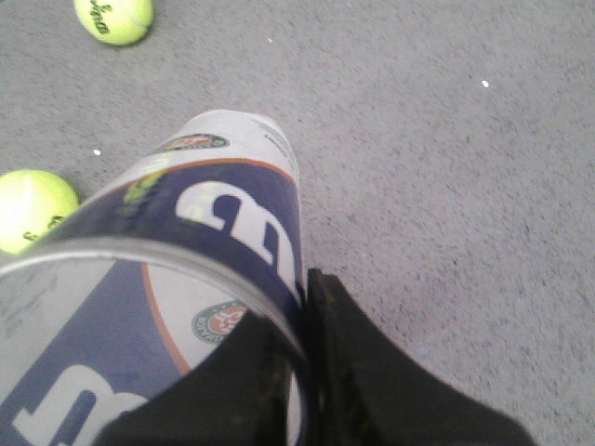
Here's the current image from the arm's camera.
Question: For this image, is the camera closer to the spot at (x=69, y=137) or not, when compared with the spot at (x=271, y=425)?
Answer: No

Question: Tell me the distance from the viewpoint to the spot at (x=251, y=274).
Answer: 9.8 centimetres

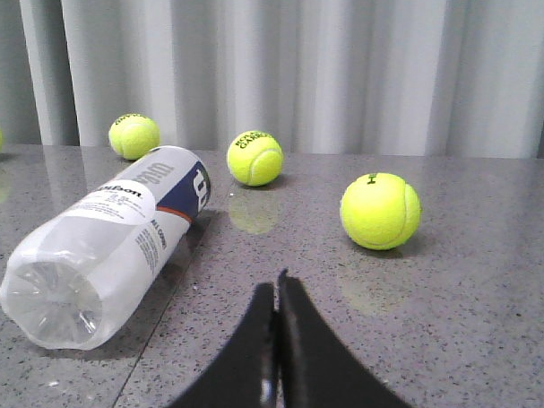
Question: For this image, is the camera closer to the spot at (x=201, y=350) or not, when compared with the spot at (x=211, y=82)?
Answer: Yes

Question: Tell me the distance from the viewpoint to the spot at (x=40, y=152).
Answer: 67.9 centimetres

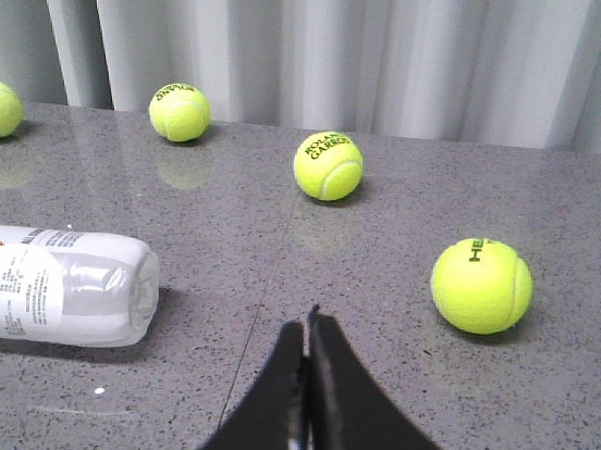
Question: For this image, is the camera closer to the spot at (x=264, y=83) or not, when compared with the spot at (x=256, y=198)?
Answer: No

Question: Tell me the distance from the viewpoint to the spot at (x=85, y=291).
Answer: 33.1 centimetres

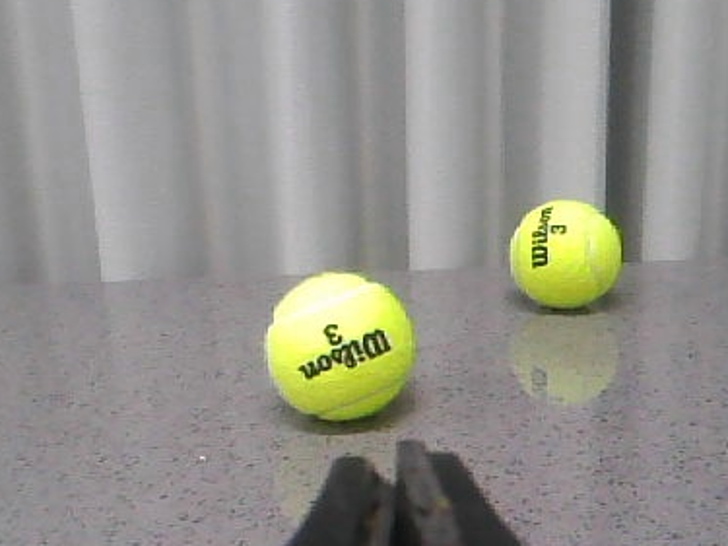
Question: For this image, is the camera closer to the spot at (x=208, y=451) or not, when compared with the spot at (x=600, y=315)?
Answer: Yes

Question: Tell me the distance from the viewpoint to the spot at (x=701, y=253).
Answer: 72.7 centimetres

